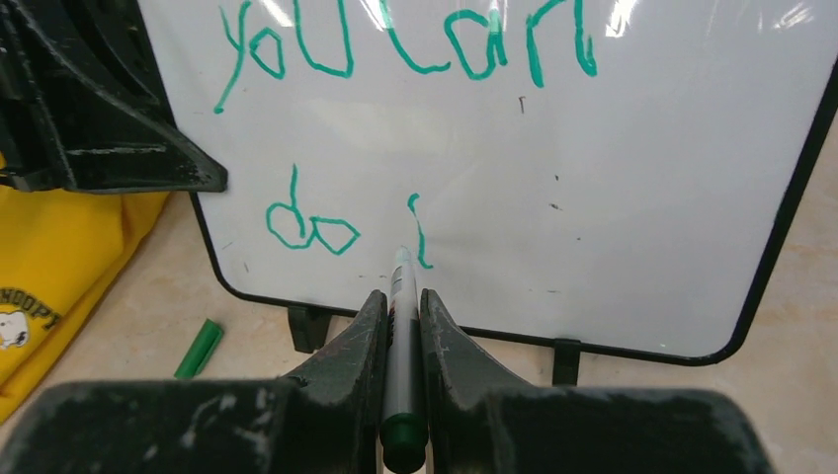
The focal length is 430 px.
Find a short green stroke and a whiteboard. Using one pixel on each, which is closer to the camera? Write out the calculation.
Short green stroke: at (318, 221), depth ≈ 24.2 cm
Whiteboard: at (586, 125), depth ≈ 18.1 cm
Compare the depths: 18.1 < 24.2
Answer: whiteboard
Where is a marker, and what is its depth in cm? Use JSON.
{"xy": [402, 434], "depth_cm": 8.6}
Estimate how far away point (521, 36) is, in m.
0.173
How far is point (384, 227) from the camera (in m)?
0.231
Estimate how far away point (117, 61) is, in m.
0.229
